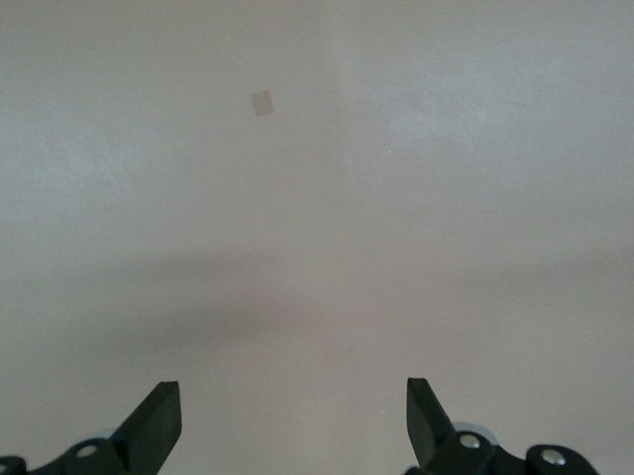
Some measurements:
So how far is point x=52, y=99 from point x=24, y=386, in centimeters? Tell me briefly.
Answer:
Point x=24, y=386 lies at a distance from point x=52, y=99 of about 40.9 cm.
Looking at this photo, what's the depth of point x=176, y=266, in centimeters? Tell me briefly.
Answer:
From the lens, point x=176, y=266 is about 53.0 cm away.
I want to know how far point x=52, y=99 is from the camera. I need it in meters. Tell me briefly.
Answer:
The camera is separated from point x=52, y=99 by 0.491 m.
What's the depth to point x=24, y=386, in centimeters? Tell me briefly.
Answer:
In this image, the depth of point x=24, y=386 is roughly 55.4 cm.
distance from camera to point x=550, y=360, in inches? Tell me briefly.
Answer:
From where the picture was taken, point x=550, y=360 is about 21.9 in away.
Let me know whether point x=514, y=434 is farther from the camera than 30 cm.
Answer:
yes
